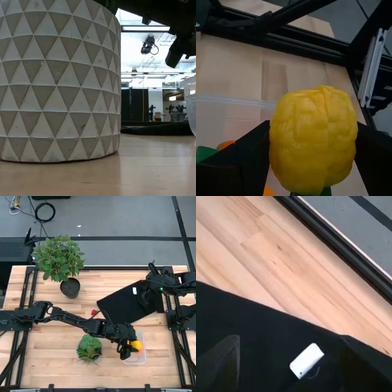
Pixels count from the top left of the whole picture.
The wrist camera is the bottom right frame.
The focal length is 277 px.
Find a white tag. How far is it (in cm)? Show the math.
Position in the image: (305, 361)
Edge pixels: (293, 373), (318, 347)
Size in the image = √((318 - 293)² + (373 - 347)²) = 36 px
Actual size ≈ 4.9 cm
Distance = focal length × actual size / size in the image = 277 × 4.9 / 36 = 37.7 cm
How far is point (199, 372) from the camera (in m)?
0.072
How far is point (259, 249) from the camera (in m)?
0.438
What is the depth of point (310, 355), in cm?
37.0
